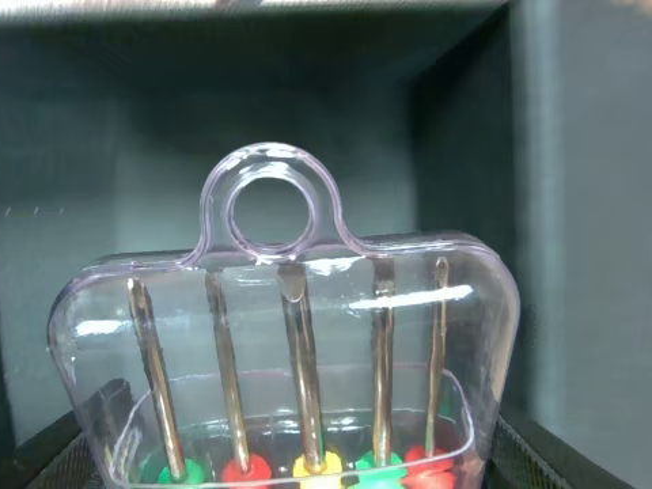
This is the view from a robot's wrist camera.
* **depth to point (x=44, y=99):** 0.164 metres.
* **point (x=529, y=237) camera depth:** 0.114 metres.
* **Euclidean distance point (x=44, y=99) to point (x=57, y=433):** 0.146 metres.
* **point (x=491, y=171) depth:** 0.124 metres.
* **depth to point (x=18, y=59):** 0.119 metres.
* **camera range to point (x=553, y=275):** 0.117 metres.
